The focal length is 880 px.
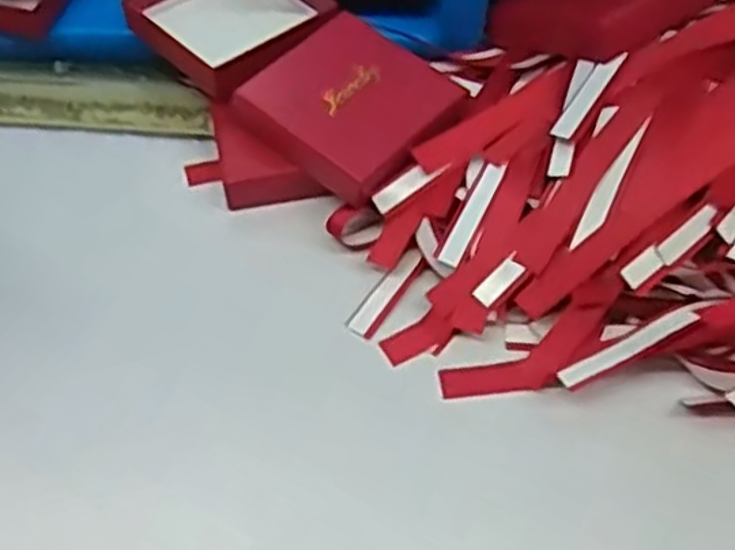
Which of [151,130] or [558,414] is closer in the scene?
[558,414]

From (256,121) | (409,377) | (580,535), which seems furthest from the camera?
(256,121)

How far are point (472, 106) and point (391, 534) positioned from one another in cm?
22.5

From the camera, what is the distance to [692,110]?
434mm

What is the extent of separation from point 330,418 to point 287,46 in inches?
7.93

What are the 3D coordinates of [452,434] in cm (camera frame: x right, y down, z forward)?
(4.0, 7.5, 41.0)

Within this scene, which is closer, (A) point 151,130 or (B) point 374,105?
(B) point 374,105

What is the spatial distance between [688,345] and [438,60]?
21.8cm

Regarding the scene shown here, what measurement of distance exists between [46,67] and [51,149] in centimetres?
7.8

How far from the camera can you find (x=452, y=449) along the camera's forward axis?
0.408m

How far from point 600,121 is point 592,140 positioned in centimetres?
1.3

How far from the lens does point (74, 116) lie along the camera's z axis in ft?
1.697

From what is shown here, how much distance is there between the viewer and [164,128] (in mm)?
510

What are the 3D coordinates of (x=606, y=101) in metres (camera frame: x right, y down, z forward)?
(0.120, -0.088, 0.448)

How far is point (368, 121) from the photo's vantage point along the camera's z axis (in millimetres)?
461

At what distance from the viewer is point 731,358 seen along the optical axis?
406mm

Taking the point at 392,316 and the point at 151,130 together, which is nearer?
the point at 392,316

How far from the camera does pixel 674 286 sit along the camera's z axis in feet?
1.382

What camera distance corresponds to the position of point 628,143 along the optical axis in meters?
0.431

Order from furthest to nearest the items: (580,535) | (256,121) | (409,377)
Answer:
(256,121)
(409,377)
(580,535)

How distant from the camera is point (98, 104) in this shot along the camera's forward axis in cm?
52.4

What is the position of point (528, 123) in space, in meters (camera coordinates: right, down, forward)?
(0.085, -0.080, 0.466)

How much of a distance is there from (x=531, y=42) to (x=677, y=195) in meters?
0.130
